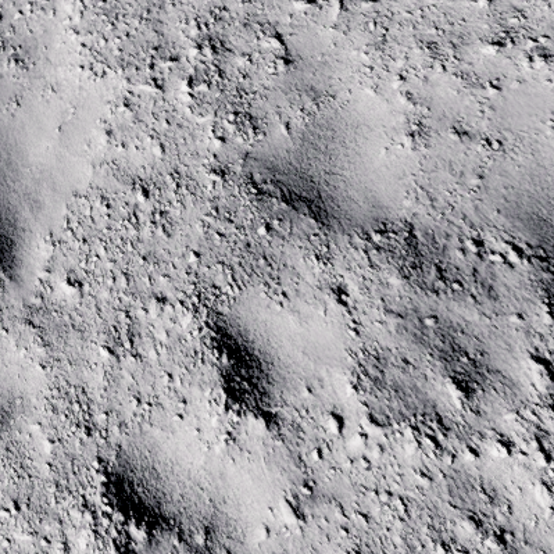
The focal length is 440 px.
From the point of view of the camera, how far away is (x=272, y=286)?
285cm

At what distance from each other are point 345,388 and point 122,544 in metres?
1.68

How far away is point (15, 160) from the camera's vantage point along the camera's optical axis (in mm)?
3512

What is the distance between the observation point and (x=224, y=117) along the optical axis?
10.1ft

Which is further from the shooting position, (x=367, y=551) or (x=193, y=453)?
(x=193, y=453)

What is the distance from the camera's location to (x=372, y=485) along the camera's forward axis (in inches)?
103

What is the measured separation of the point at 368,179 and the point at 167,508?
92.8 inches

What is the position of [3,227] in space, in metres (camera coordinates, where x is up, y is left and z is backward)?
(0.42, 2.23, -3.46)

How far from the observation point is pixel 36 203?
340cm

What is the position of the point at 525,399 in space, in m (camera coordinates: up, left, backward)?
(-0.60, -1.27, -2.49)

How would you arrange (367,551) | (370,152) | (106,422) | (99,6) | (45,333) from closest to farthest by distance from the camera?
1. (367,551)
2. (370,152)
3. (106,422)
4. (45,333)
5. (99,6)

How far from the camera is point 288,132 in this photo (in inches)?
116

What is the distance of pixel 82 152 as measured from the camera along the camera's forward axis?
10.9ft

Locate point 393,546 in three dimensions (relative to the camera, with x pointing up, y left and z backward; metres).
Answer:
(-1.36, -0.59, -2.56)

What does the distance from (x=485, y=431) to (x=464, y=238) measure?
102cm

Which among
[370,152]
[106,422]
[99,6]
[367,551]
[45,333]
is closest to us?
[367,551]

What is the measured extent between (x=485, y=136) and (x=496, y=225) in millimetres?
552

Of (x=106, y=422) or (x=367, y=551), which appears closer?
(x=367, y=551)

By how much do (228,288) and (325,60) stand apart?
1710 millimetres

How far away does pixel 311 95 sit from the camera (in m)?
2.94

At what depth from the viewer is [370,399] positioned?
266 cm

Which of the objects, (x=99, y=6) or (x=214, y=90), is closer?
(x=214, y=90)

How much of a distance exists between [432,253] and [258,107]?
152cm
